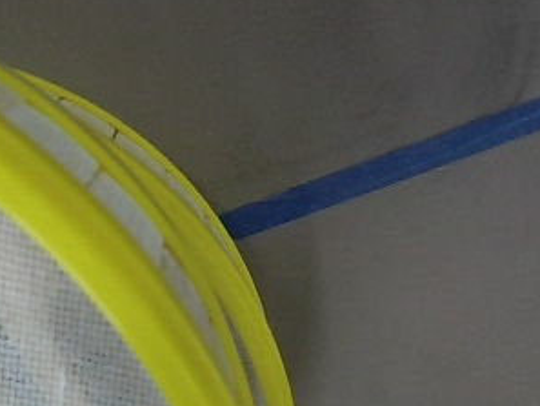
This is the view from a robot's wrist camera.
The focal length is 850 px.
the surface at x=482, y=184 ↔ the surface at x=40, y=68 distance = 14.1 centimeters
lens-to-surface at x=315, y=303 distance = 27.4 centimeters
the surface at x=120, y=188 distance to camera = 12.3 centimeters
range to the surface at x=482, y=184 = 27.5 centimeters
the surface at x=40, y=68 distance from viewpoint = 25.2 centimeters
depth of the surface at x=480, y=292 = 28.1 centimeters
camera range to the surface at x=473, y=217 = 27.6 centimeters
